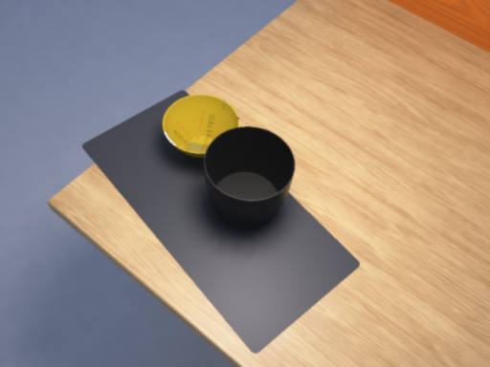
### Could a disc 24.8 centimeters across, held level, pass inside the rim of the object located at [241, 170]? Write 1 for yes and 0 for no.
0

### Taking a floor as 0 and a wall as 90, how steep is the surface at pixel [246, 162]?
80°

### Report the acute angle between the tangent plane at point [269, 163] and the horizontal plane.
82°

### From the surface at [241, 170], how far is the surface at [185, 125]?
13.2 centimeters

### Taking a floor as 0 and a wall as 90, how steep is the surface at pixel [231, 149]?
86°

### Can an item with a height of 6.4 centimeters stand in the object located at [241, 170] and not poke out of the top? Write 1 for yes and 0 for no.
1

